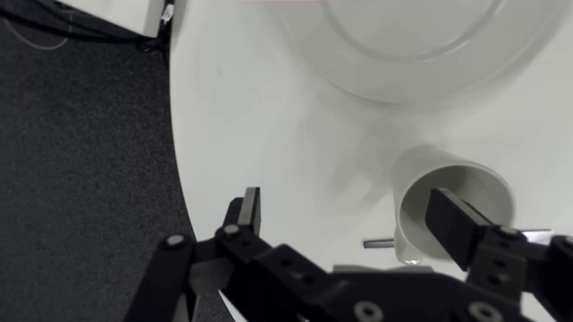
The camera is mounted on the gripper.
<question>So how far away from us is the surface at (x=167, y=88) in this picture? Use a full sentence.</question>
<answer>The camera sees the surface at (x=167, y=88) at a depth of 114.6cm.</answer>
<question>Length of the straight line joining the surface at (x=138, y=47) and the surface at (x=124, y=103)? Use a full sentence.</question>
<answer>The distance separating the surface at (x=138, y=47) and the surface at (x=124, y=103) is roughly 22.9cm.</answer>
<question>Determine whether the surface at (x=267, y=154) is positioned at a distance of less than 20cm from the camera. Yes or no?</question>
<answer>no</answer>
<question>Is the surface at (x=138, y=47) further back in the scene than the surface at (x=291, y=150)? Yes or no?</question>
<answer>yes</answer>
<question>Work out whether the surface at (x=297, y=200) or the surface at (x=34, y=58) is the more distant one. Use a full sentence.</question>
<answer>Of the surface at (x=297, y=200) and the surface at (x=34, y=58), the camera is farther from the surface at (x=34, y=58).</answer>
